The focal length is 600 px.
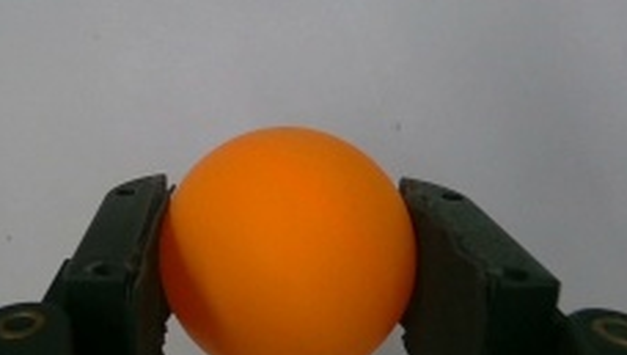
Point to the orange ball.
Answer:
(287, 260)

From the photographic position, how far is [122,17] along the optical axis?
0.196 meters

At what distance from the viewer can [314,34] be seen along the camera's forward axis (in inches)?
7.75

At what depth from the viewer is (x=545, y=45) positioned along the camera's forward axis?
19.9 cm

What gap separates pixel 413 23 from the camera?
0.200 meters

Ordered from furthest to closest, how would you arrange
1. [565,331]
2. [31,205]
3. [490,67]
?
[490,67]
[31,205]
[565,331]

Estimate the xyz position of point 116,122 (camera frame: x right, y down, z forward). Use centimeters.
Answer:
(-6.3, -1.8, 18.5)

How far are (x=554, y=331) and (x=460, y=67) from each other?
5.23 inches

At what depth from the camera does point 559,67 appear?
0.647ft

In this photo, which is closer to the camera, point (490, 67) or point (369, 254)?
point (369, 254)

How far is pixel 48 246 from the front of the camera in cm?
17.3

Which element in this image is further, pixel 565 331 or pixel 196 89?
pixel 196 89

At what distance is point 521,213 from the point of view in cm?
18.2

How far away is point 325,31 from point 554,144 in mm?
77

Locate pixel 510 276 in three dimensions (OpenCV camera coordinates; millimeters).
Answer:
(23, 12, 76)

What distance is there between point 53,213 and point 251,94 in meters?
0.073

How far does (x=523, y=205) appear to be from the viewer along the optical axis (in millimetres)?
183

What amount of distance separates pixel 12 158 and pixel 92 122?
0.028 m
